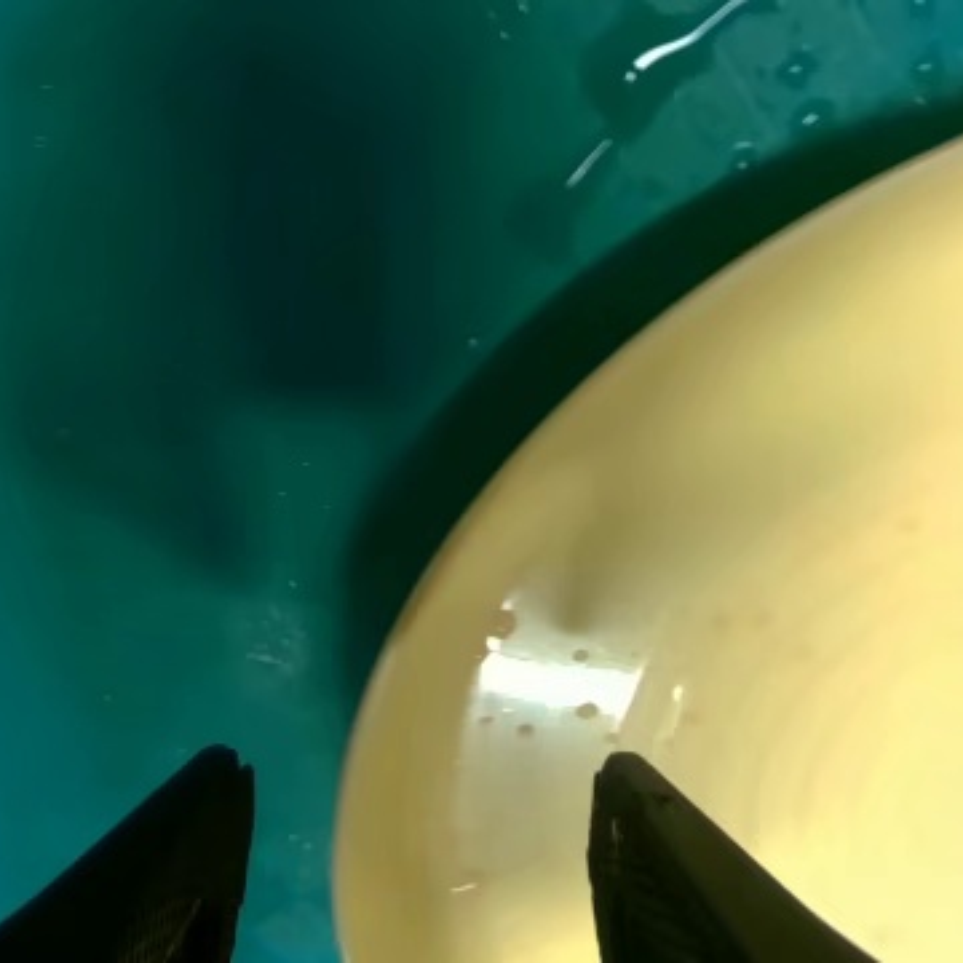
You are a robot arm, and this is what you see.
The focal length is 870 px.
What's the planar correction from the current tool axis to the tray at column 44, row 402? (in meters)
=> left by 0.046 meters, then up by 0.034 meters
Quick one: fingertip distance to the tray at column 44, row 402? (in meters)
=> around 0.064 meters
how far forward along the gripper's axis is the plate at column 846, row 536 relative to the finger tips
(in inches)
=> around 0.9 inches
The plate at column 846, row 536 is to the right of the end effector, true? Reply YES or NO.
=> YES
